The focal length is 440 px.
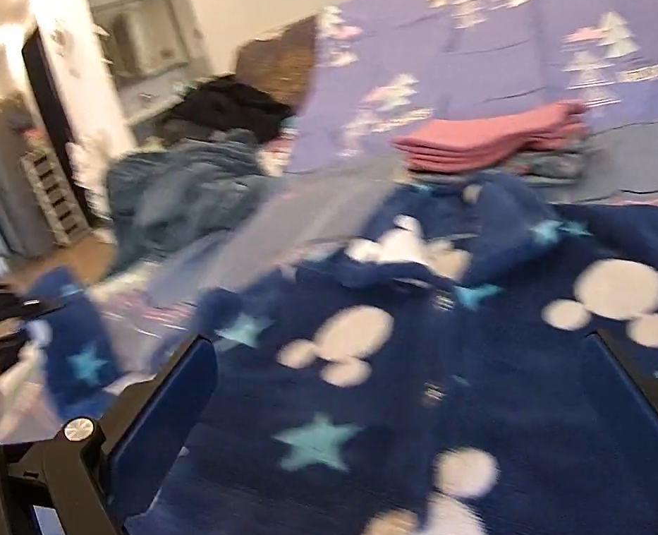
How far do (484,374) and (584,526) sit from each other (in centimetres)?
11.9

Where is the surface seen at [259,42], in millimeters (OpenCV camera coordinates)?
(-301, -870, 1545)

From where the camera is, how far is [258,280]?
463 millimetres

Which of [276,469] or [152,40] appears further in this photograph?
[152,40]

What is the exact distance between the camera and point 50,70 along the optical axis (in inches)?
120.77

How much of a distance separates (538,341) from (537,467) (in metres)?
0.10

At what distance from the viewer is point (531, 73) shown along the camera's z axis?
81.5 cm

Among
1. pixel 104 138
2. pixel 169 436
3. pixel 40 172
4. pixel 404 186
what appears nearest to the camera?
pixel 169 436

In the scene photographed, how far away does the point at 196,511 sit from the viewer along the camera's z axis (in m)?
0.23

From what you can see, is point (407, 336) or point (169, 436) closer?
point (169, 436)

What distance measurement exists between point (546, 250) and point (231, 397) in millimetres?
270

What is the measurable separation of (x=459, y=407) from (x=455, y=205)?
267mm

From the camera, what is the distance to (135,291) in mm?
930

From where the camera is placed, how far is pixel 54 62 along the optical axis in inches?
116.11

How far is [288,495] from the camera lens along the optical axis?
22.2cm

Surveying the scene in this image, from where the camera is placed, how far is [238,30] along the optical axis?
1.77 m

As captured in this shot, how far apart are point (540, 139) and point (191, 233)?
2.759ft

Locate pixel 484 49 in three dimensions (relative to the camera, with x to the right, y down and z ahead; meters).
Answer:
(0.384, -0.553, 0.954)

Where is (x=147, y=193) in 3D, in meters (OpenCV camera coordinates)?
(-0.493, -0.184, 1.089)

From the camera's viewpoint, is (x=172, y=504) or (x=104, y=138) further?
(x=104, y=138)

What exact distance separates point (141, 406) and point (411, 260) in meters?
0.30

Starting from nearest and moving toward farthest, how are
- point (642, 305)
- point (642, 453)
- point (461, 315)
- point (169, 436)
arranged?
point (642, 453), point (169, 436), point (642, 305), point (461, 315)

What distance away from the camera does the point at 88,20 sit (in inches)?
100.48
